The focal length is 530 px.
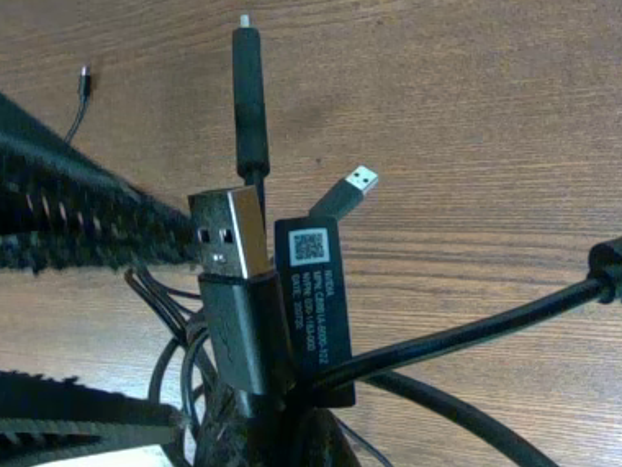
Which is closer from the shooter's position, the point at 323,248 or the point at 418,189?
the point at 323,248

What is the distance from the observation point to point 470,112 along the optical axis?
31.1 cm

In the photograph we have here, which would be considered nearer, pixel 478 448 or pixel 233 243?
pixel 233 243

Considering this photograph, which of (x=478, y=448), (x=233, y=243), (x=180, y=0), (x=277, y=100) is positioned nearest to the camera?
(x=233, y=243)

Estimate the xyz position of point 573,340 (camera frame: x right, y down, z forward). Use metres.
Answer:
(0.144, 0.059, 0.295)

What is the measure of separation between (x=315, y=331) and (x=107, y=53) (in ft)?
1.285

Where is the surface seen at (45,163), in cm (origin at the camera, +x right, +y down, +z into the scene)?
(-6.0, -1.6, 11.8)

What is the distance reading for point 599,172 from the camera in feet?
0.940

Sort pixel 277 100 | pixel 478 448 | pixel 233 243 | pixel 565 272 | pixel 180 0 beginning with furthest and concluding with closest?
pixel 180 0 → pixel 277 100 → pixel 478 448 → pixel 565 272 → pixel 233 243

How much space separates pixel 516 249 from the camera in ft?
0.998

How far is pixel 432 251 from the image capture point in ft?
1.057

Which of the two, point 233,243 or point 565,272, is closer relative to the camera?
point 233,243

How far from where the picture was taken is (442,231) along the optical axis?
319mm

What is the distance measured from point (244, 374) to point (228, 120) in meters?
0.308

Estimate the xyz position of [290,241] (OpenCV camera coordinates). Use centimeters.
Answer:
(-0.4, 0.2, 9.8)

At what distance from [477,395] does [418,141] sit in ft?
0.508

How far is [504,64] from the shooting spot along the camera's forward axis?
30.3 centimetres

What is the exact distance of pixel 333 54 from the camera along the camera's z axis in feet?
1.119

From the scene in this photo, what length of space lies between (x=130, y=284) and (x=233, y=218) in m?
0.339

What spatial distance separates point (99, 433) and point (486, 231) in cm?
25.3

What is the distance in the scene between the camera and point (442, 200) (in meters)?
0.319

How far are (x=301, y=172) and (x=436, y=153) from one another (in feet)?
0.287

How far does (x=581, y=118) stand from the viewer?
0.289 meters
